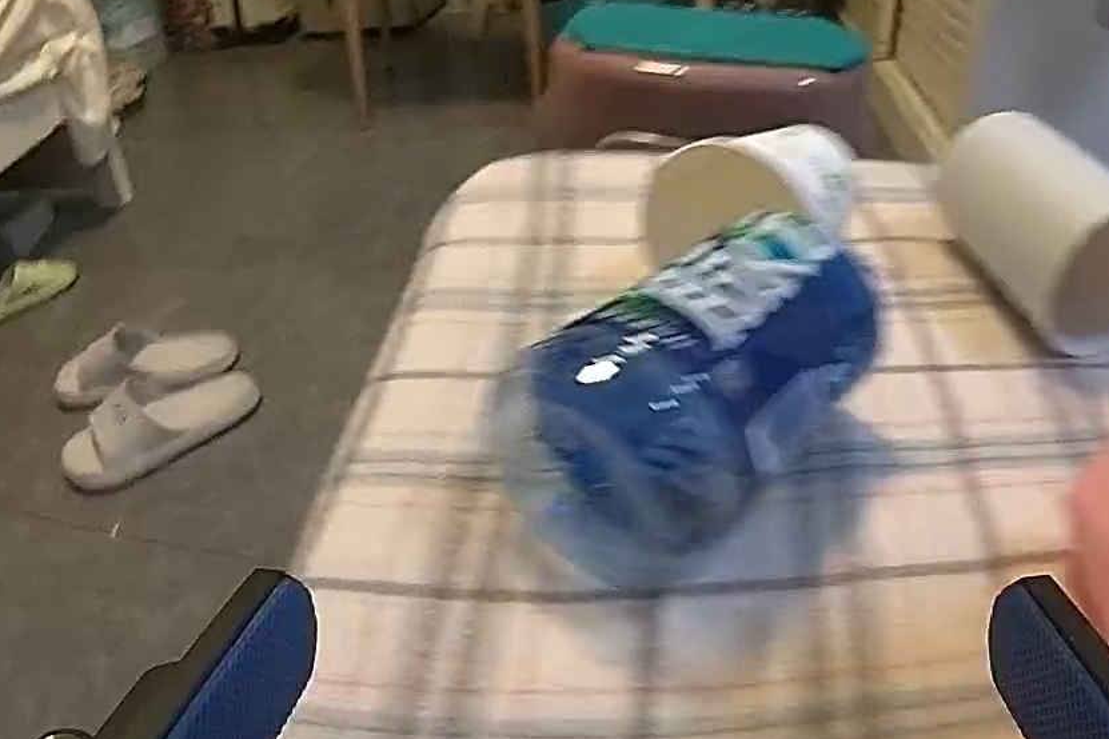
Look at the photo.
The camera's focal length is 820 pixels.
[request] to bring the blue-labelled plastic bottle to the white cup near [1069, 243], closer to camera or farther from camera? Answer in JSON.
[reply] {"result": "farther"}
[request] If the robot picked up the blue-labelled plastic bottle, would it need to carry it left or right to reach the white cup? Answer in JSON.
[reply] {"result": "right"}
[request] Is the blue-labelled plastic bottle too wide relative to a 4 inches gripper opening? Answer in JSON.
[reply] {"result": false}
